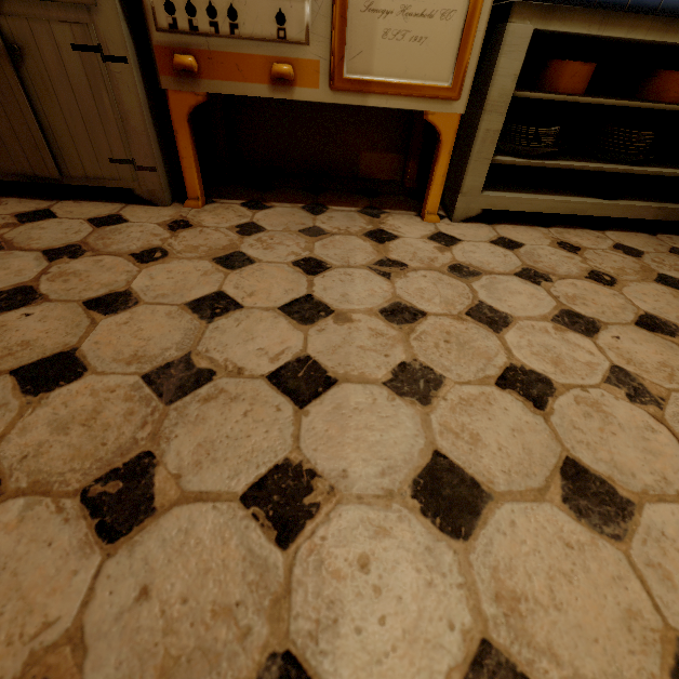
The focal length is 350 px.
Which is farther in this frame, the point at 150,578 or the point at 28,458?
the point at 28,458

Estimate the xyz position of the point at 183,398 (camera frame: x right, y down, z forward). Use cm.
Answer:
(-34, 13, 76)

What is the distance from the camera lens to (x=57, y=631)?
18.0 inches

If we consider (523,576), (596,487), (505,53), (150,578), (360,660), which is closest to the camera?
(360,660)

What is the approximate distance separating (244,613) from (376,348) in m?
0.61

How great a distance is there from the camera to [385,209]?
173cm

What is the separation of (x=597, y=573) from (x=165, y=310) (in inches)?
43.5

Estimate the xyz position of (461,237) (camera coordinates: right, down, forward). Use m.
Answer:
(0.54, -0.45, 1.53)

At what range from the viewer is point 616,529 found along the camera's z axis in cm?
60

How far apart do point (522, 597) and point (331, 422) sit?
0.42 m

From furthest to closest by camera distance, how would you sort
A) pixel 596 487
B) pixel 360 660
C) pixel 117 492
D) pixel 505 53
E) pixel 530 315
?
1. pixel 505 53
2. pixel 530 315
3. pixel 596 487
4. pixel 117 492
5. pixel 360 660

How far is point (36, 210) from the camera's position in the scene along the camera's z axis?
144cm

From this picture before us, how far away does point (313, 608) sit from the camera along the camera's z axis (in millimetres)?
492

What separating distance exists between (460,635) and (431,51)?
1.63 meters

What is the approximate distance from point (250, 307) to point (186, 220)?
712 mm

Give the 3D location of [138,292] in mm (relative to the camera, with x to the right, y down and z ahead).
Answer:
(-604, -141, 1046)

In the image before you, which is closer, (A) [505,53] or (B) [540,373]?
(B) [540,373]

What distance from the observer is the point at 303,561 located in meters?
0.54

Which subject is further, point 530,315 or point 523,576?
point 530,315

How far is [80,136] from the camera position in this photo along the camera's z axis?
4.48 feet

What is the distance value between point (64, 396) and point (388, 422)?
695 mm

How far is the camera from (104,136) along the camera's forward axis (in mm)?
1370

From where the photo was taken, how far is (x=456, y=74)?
127 centimetres
